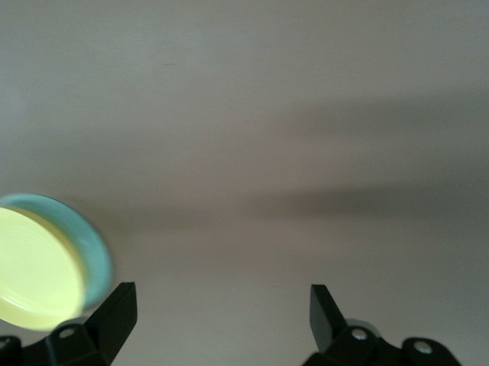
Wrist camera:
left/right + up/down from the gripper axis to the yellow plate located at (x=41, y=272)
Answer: 24.8 centimeters left; 7.7 centimeters down
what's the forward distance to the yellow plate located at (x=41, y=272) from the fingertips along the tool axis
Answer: 20.3 centimeters
